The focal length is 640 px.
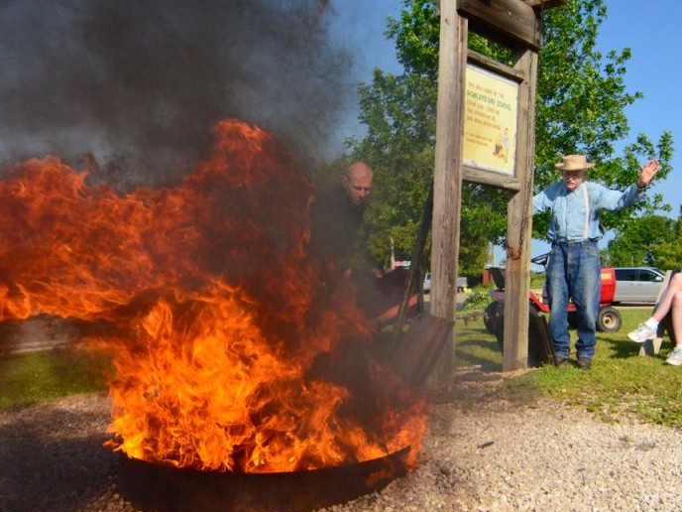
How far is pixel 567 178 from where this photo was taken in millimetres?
6521

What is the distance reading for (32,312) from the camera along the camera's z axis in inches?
143

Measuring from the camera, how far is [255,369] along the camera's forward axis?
3.48 metres

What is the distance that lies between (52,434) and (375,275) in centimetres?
348

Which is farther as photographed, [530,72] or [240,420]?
[530,72]

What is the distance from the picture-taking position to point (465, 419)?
4.67 metres

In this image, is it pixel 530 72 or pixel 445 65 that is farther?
pixel 530 72

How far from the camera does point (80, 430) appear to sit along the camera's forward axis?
4.75 m

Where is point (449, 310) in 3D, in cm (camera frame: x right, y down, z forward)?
(93, 46, 541)

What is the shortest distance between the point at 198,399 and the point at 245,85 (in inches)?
110

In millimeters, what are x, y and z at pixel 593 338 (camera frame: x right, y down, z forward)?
(2572, 843, 6413)

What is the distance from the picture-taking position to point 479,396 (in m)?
5.40

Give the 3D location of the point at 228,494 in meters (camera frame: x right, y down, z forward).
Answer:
(-0.52, 1.10, 2.99)

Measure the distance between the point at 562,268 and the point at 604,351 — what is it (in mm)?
1903

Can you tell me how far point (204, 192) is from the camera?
13.5 feet

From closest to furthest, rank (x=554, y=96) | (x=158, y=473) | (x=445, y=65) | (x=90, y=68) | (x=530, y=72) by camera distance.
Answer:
(x=158, y=473) → (x=90, y=68) → (x=445, y=65) → (x=530, y=72) → (x=554, y=96)

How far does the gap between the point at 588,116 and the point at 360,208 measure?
47.2 feet

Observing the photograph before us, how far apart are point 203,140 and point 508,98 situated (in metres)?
3.10

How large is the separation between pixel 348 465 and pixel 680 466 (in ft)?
6.53

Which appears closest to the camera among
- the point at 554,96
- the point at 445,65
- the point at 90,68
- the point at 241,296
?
the point at 241,296

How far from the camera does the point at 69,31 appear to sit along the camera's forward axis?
4508 mm

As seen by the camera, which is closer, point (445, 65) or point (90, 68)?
point (90, 68)

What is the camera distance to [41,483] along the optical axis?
3658 millimetres
